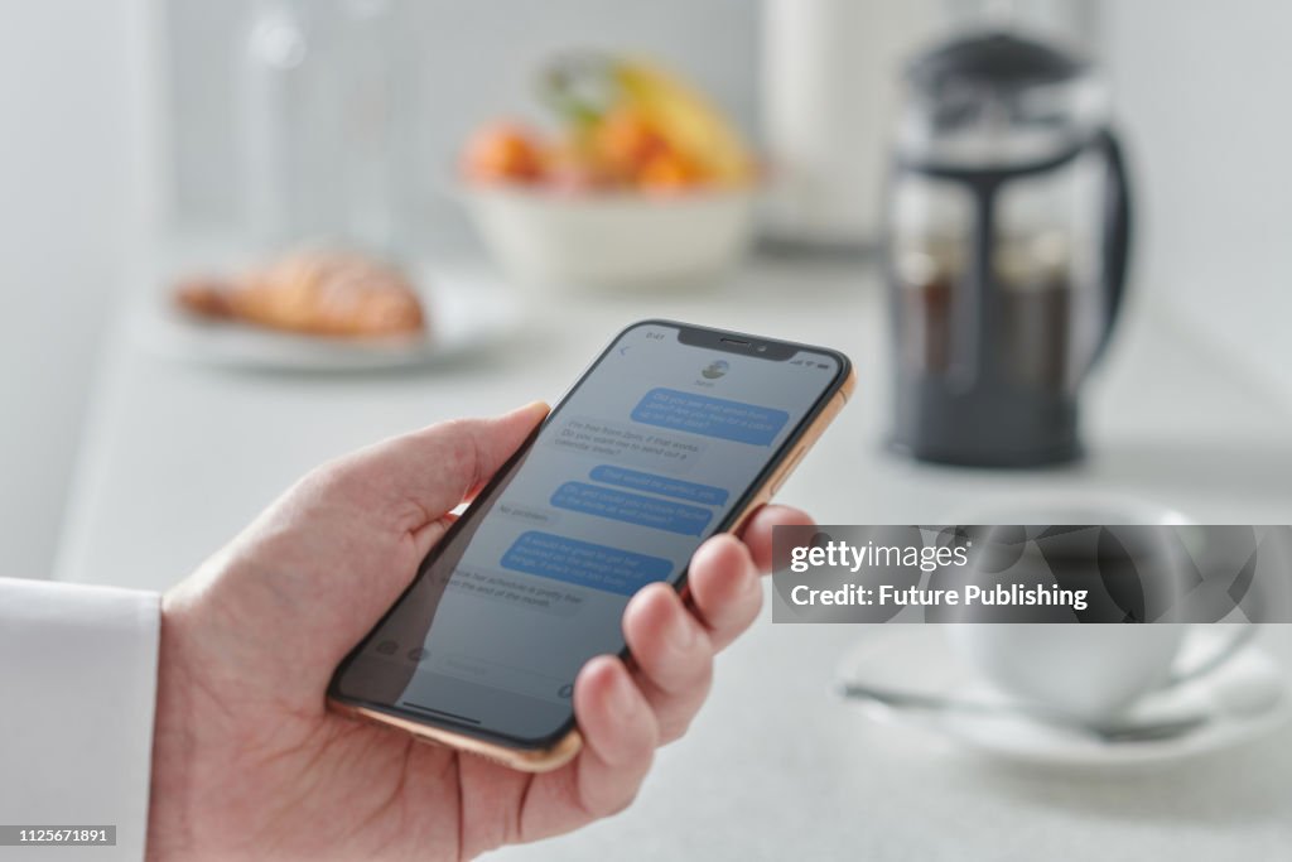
The camera's distance to the white plate at pixel (270, 348) is greater than its distance to the white coffee cup at pixel (1084, 649) by forty-four centimetres.
Between the point at (438, 112) and the glass carafe, the more distant from the lens is the point at (438, 112).
From the viewpoint of this photo, the point at (637, 302) is one hundred forty-six centimetres away.
The point at (408, 481) is at a depth of eighty centimetres.
The distance between the lens and the point at (1100, 689) is eighty-five centimetres.
